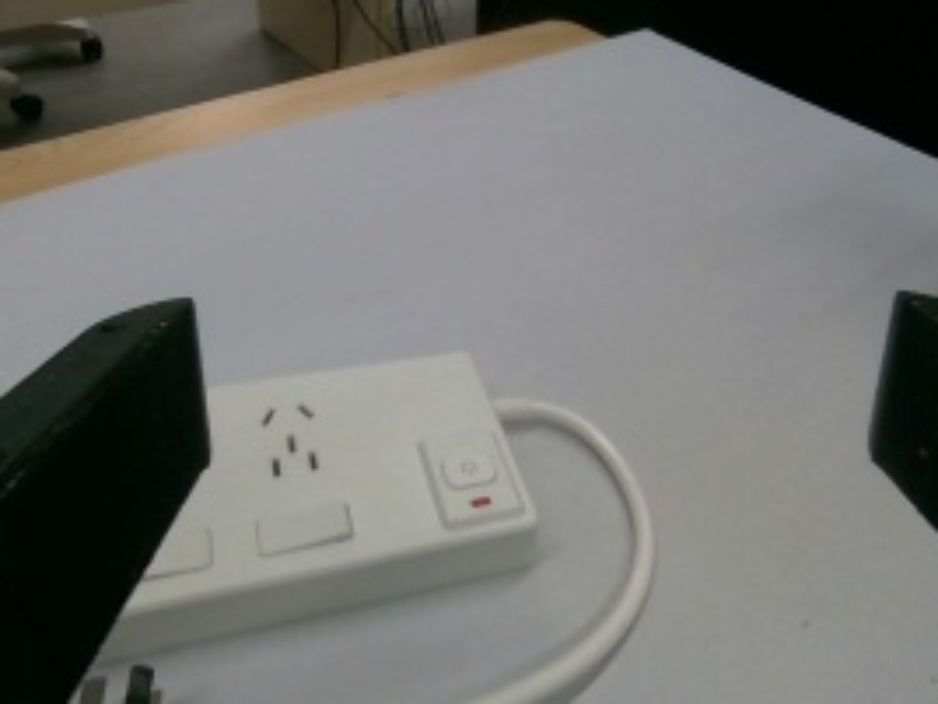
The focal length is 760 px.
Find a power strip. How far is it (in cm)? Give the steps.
Pixel: (358, 502)
Endpoints: (271, 383), (324, 612)
Size in the image = √((324 − 271)² + (612 − 383)²) = 235 px
True size ≈ 8.6 cm
Distance from the camera = focal length × true size ÷ size in the image = 760 × 8.6 ÷ 235 = 27.8 cm
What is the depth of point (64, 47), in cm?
183.2
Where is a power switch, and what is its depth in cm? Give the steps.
Pixel: (467, 467)
Endpoints: (431, 487), (509, 467)
Size in the image = √((509 − 431)² + (487 − 467)²) = 81 px
True size ≈ 2.8 cm
Distance from the camera = focal length × true size ÷ size in the image = 760 × 2.8 ÷ 81 = 26.3 cm
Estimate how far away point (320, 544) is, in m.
0.240
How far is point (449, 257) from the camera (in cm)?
40.3
